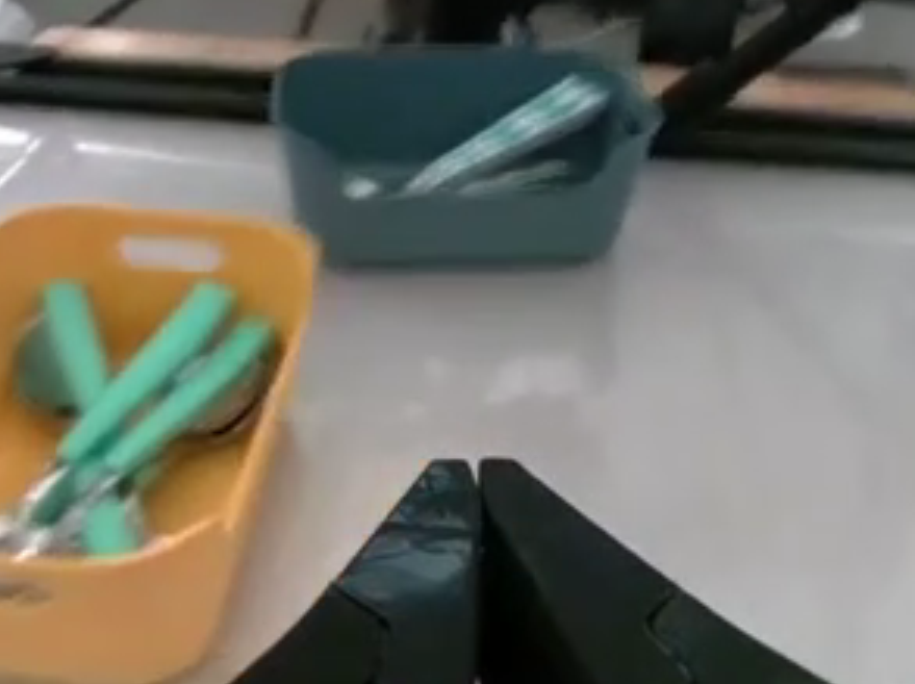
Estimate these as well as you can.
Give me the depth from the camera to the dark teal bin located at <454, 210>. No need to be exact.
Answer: 54 cm
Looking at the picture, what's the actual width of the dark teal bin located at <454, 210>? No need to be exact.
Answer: 19 cm
